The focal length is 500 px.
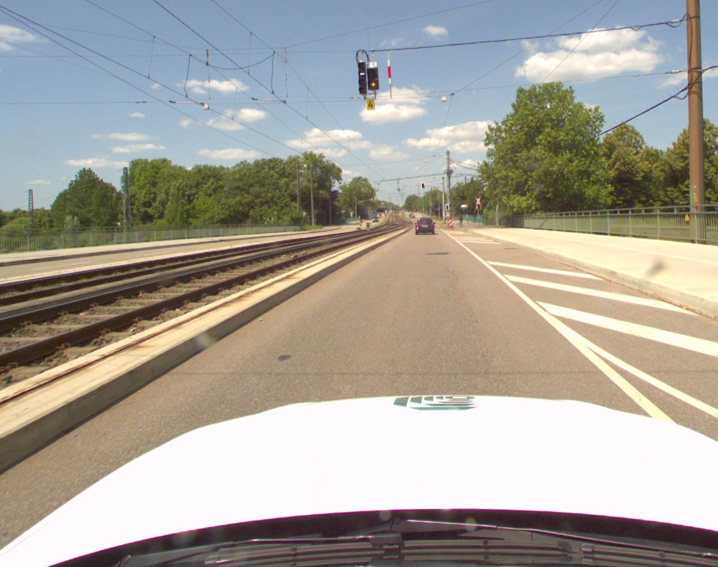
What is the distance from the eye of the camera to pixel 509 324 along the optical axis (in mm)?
6633

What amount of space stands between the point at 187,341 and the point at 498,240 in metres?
23.6

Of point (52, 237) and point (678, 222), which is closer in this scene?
point (678, 222)

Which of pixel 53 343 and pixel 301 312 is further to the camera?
pixel 301 312

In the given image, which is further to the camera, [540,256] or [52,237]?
[52,237]

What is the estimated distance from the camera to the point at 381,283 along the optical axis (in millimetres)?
10983

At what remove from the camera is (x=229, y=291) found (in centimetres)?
984

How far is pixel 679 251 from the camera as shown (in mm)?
12307

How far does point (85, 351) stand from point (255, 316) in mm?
2423

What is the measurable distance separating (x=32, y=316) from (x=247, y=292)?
2909 mm

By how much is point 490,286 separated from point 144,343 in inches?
257

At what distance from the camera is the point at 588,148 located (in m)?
42.0

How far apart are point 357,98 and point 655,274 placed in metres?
11.7

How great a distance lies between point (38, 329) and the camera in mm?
7388

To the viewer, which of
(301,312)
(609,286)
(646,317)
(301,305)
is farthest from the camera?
(609,286)

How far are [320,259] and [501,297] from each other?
741cm

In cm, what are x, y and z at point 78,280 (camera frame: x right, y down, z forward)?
(-661, -16, 1310)

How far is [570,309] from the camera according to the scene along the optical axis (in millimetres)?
7370

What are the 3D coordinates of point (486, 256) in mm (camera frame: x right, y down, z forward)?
(4515, -920, 16917)

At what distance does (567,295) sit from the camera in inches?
335

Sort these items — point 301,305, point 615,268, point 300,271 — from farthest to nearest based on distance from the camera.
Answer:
point 300,271, point 615,268, point 301,305

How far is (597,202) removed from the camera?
42.3 metres

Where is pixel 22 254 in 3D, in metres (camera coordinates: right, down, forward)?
(-15.86, -1.59, 26.37)
